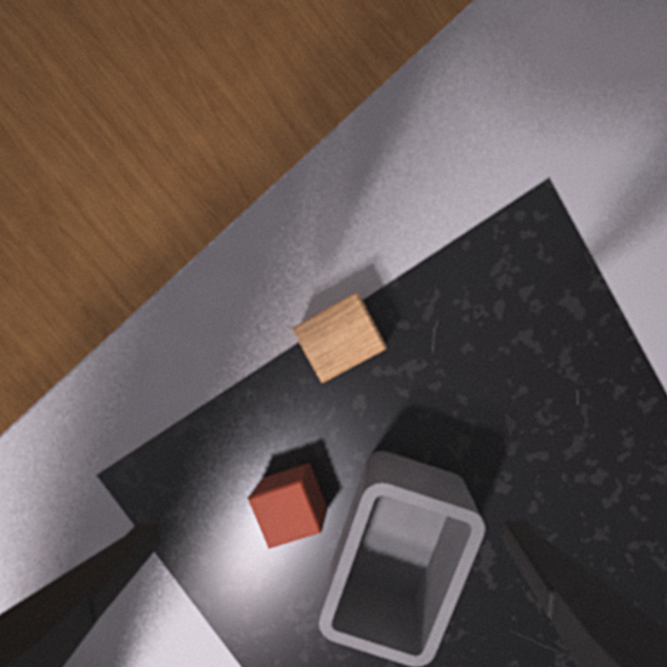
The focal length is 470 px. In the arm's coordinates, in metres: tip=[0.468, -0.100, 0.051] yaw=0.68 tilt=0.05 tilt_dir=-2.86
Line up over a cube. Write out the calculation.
Cube: pixel (288, 505)
Going straight down, the gripper lands at: (356, 424)
Gap right in the picture ≈ -0.038 m
Gap up in the picture ≈ -0.040 m
Picture right, in the arm's axes = (cos(yaw), sin(yaw)) = (cos(0.68), sin(0.68)) = (0.778, 0.629)
Picture up, in the arm's axes = (-sin(yaw), cos(yaw)) = (-0.629, 0.778)
Move = gap right × picture right + gap up × picture up = -0.038 × (0.778, 0.629) + (-0.040) × (-0.629, 0.778) = (-0.004, -0.055) m
New position = tip + move = (0.468, -0.100) + (-0.004, -0.055) = (0.464, -0.155) m
Length of the move = √((-0.004)² + (-0.055)²) = 0.055 m
Already lined up (within 0.02 m)? 0.055 ≥ 0.02, so no
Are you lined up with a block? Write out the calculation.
Block: pixel (339, 337)
Going straight down, the gripper lands at: (356, 424)
Gap right in the picture ≈ -0.007 m
Gap up in the picture ≈ 0.055 m
Picture right, in the arm's axes = (cos(yaw), sin(yaw)) = (cos(0.68), sin(0.68)) = (0.778, 0.629)
Picture up, in the arm's axes = (-sin(yaw), cos(yaw)) = (-0.629, 0.778)
Move = gap right × picture right + gap up × picture up = -0.007 × (0.778, 0.629) + 0.055 × (-0.629, 0.778) = (-0.040, 0.038) m
New position = tip + move = (0.468, -0.100) + (-0.040, 0.038) = (0.428, -0.062) m
Length of the move = √((-0.040)² + 0.038²) = 0.055 m
Lined up (within 0.02 m)? 0.055 ≥ 0.02, so no
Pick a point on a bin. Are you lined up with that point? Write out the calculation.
Bin: pixel (401, 560)
Going straight down, the gripper lands at: (356, 424)
Gap right in the picture ≈ 0.029 m
Gap up in the picture ≈ -0.090 m
Picture right, in the arm's axes = (cos(yaw), sin(yaw)) = (cos(0.68), sin(0.68)) = (0.778, 0.629)
Picture up, in the arm's axes = (-sin(yaw), cos(yaw)) = (-0.629, 0.778)
Move = gap right × picture right + gap up × picture up = 0.029 × (0.778, 0.629) + (-0.090) × (-0.629, 0.778) = (0.079, -0.052) m
New position = tip + move = (0.468, -0.100) + (0.079, -0.052) = (0.547, -0.152) m
Length of the move = √(0.079² + (-0.052)²) = 0.095 m
Lined up (within 0.02 m)? 0.095 ≥ 0.02, so no
